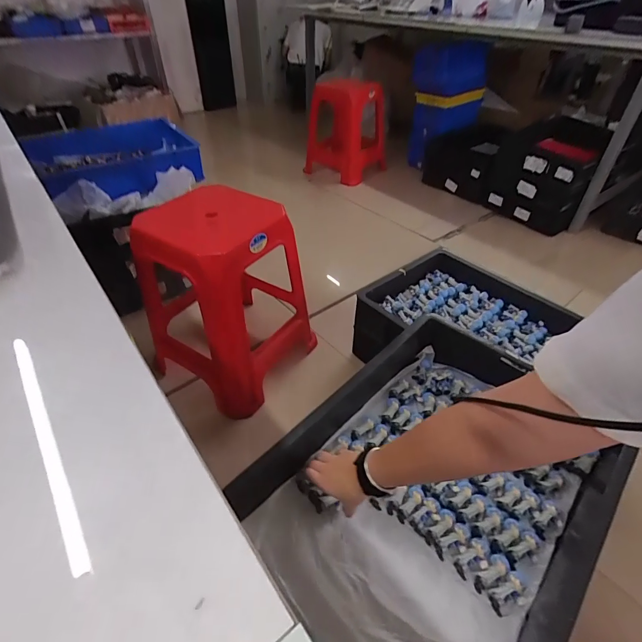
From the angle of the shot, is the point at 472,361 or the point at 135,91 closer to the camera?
the point at 472,361

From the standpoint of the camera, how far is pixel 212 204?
35.89 inches

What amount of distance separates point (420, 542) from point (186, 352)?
68.0 centimetres

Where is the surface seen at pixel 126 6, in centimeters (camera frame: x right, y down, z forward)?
(-94.5, -152.8, 185.1)

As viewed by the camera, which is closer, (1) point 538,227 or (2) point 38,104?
(1) point 538,227

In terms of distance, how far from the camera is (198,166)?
116.1cm

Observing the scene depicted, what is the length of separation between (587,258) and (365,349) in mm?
1207

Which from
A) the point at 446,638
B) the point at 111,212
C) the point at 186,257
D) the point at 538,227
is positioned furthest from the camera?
the point at 538,227

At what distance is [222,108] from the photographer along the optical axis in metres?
2.430

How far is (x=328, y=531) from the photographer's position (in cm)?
61.1

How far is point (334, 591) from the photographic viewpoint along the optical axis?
54.5 centimetres

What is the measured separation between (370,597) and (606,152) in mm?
1851

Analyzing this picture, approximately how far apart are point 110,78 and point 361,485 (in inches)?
104.04

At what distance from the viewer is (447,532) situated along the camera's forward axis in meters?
0.592

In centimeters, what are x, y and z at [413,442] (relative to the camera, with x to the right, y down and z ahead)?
(10.9, 14.3, 44.9)

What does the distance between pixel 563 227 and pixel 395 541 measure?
1.673 metres

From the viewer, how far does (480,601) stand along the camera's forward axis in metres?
0.539

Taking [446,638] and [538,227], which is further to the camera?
[538,227]

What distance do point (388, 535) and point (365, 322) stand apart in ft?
1.790

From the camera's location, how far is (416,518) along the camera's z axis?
0.610m

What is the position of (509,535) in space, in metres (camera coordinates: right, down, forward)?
(0.295, 0.336, 0.596)

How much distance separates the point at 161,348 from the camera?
101.4 cm

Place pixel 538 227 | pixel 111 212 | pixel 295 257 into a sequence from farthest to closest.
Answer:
pixel 538 227 > pixel 111 212 > pixel 295 257
